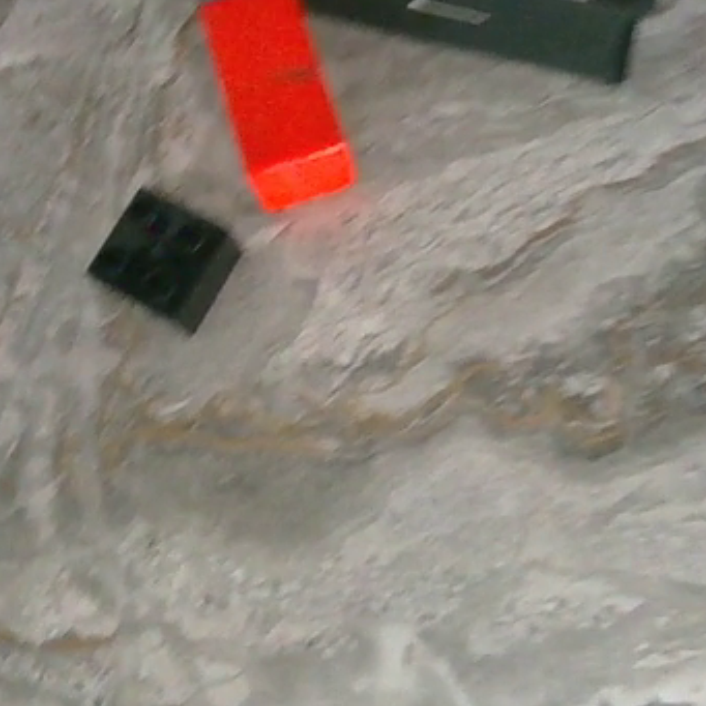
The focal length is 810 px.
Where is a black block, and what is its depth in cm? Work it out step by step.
Location: (162, 259)
Edges: (114, 227), (220, 289)
Span in the image = √((220 − 114)² + (289 − 227)²) = 123 px
Physical span ≈ 3.5 cm
Distance from the camera = focal length × physical span / span in the image = 810 × 3.5 / 123 = 23.0 cm
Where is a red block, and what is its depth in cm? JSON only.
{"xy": [274, 94], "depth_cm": 23.3}
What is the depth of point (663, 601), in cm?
21.5
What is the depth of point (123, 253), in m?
0.23
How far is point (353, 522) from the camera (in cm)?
22.5
